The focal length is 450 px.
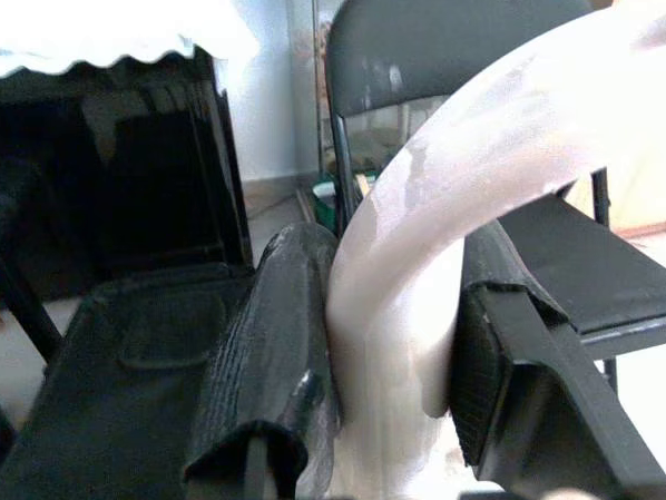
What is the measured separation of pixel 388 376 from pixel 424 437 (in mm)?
16

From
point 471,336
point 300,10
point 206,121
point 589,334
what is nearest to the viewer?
point 471,336

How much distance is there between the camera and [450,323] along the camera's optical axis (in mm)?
65

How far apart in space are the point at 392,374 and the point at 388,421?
11 mm

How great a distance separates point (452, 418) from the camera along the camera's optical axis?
0.075 meters

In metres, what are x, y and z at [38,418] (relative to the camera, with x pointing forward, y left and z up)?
(0.647, 0.433, -0.247)

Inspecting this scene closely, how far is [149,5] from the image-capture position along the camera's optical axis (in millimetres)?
535

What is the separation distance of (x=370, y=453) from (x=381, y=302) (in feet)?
0.106

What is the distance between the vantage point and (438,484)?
0.079 metres

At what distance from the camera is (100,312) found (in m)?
0.830

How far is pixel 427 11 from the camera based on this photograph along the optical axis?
616 mm

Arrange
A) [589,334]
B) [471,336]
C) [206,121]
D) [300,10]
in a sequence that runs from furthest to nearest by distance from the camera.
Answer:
[300,10]
[206,121]
[589,334]
[471,336]

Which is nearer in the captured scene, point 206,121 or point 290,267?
point 290,267

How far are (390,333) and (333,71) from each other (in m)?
0.601

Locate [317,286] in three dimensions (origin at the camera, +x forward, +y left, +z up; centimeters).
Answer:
(6.8, 0.2, -0.6)

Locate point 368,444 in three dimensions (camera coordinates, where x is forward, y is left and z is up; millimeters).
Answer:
(76, -6, -33)

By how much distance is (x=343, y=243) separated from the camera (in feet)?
0.230

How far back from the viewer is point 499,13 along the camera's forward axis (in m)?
0.640

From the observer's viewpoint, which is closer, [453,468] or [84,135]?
[453,468]

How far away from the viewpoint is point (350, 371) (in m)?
0.068

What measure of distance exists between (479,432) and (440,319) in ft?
0.071

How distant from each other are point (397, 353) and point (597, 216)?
0.814m

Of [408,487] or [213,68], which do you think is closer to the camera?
[408,487]
